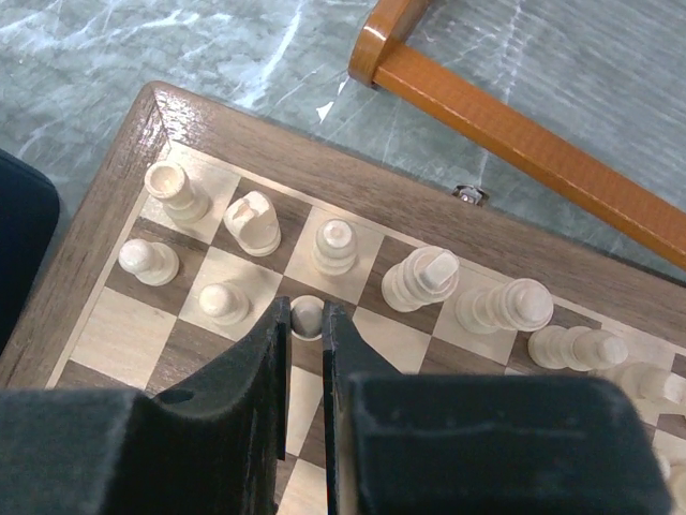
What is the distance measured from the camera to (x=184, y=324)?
173 mm

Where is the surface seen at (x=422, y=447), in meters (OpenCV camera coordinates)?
(0.005, 0.013, 0.032)

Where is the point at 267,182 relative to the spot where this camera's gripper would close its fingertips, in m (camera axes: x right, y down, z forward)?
(-0.020, -0.048, 0.035)

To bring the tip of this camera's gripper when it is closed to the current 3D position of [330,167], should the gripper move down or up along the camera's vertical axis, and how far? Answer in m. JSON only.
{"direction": "up", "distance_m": 0.054}

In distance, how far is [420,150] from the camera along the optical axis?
0.712 ft

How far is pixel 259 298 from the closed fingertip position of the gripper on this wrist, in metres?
0.035

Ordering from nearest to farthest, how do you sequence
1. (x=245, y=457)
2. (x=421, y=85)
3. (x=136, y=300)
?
1. (x=245, y=457)
2. (x=136, y=300)
3. (x=421, y=85)

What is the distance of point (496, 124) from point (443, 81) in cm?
2.9

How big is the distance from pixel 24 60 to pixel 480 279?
22.9cm

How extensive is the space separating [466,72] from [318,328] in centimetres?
15.1

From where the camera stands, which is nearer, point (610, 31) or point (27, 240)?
point (27, 240)

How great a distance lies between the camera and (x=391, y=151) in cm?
21.6

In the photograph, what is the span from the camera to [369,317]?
0.586 feet

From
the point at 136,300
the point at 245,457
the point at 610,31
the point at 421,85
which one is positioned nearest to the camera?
the point at 245,457

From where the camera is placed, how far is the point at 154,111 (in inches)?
7.31

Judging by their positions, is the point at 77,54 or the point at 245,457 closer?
the point at 245,457

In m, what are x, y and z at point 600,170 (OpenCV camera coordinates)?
(0.107, -0.036, 0.196)

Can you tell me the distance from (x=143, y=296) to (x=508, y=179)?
0.547 ft

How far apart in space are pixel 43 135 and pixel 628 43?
284 mm

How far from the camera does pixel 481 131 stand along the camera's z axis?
0.634ft

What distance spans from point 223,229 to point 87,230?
5.3cm

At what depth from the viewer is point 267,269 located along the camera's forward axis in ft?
0.586

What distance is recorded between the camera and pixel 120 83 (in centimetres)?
21.2

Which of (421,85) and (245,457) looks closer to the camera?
(245,457)

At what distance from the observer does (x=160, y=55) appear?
21.6cm

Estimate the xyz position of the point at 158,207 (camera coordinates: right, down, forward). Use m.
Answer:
(-0.072, -0.020, 0.179)

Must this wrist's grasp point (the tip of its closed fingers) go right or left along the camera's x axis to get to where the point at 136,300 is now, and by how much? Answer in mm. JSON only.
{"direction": "left", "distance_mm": 68}
